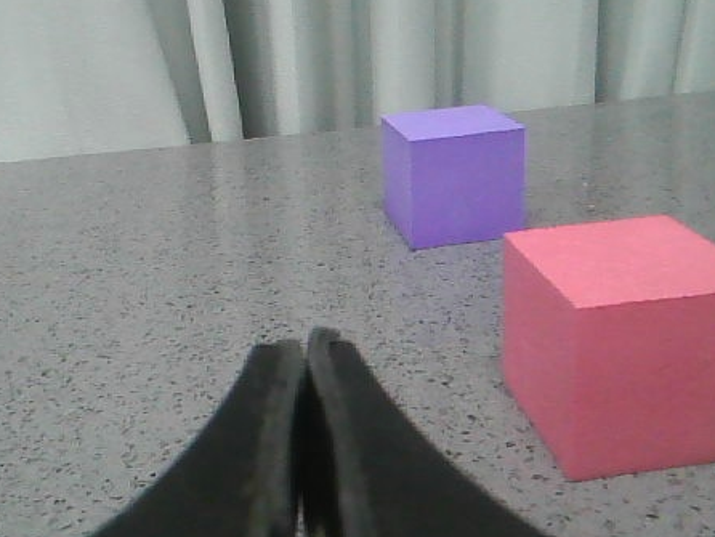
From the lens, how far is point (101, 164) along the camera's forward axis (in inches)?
23.47

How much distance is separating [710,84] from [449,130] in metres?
0.410

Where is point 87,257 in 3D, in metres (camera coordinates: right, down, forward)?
(-0.150, -0.006, 0.429)

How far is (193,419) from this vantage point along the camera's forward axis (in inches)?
11.44

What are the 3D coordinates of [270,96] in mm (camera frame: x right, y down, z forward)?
(-75, -149, 669)

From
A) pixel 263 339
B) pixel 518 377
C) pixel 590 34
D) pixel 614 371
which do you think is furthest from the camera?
pixel 590 34

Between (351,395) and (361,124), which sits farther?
(361,124)

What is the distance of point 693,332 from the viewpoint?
0.235 metres

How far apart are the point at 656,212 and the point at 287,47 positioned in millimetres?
328

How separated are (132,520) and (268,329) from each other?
27.4 centimetres

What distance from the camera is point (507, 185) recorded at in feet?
1.352

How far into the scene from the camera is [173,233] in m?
0.456

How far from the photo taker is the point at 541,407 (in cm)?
26.7

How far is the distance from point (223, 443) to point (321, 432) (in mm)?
16

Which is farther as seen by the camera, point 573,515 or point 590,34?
point 590,34

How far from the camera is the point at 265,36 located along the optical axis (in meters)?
0.648

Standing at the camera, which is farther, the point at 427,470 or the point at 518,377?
the point at 518,377

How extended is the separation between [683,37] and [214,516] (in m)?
0.717

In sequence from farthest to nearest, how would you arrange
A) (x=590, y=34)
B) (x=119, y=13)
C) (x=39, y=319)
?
(x=590, y=34)
(x=119, y=13)
(x=39, y=319)

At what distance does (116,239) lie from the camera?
1.484ft

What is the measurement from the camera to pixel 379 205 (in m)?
0.480

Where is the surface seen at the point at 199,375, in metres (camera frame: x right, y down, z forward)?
(-0.063, 0.043, 0.312)

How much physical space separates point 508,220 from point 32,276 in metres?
0.254
